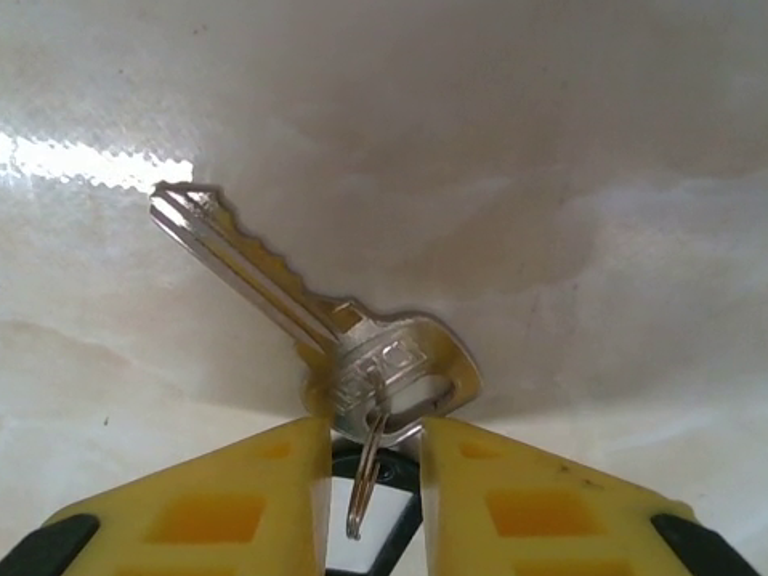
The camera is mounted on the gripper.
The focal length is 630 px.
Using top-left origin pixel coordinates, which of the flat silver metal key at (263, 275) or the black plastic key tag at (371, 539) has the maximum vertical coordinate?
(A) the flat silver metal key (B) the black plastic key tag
B

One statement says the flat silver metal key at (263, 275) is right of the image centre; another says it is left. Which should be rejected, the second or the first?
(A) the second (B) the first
B

